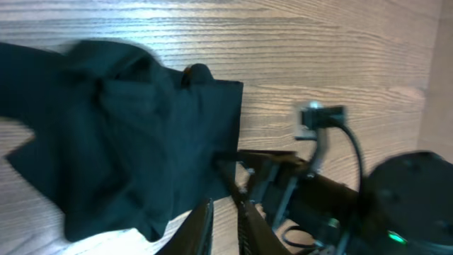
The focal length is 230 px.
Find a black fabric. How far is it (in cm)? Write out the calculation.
Position in the image: (132, 120)
Edges: (30, 141), (237, 141)
Size in the image = 237 - 30 = 207 px
Real size ≈ 24.9 cm
Depth = focal length · real size / size in the image = 230 · 24.9 / 207 = 27.7 cm
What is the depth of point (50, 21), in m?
0.226
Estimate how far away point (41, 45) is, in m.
0.226
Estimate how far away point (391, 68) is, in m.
0.601
